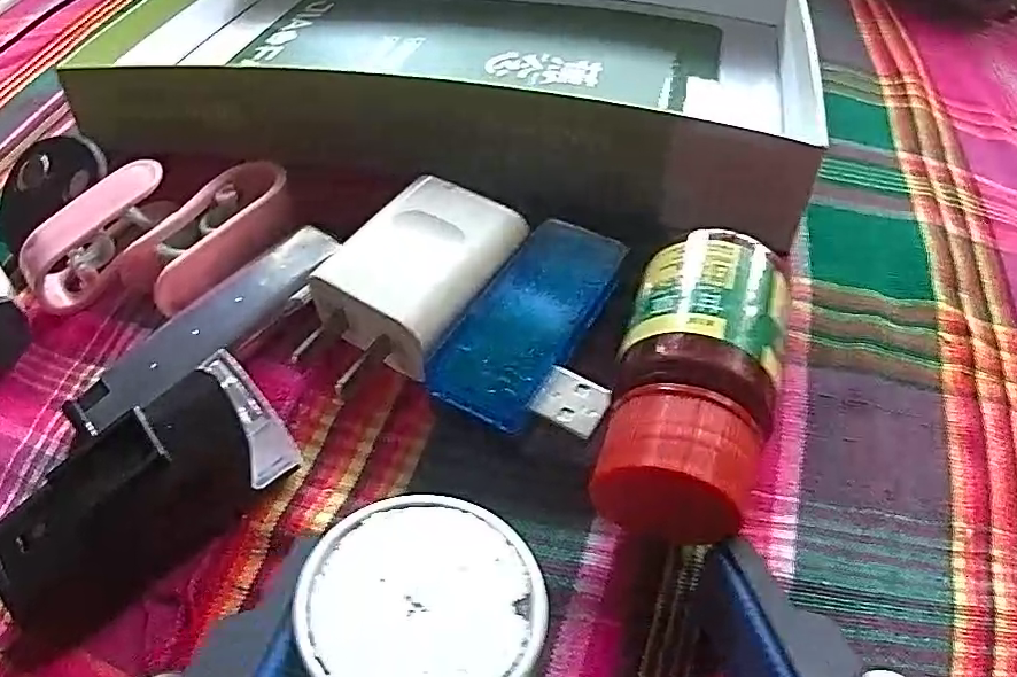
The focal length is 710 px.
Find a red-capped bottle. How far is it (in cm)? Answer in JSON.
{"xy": [708, 323], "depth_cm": 12.2}
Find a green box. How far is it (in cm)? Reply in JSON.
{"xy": [620, 79], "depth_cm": 22.5}
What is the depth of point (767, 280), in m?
0.131
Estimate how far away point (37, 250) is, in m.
0.153
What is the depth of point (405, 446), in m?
0.141
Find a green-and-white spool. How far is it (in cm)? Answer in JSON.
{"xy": [421, 597], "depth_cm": 9.0}
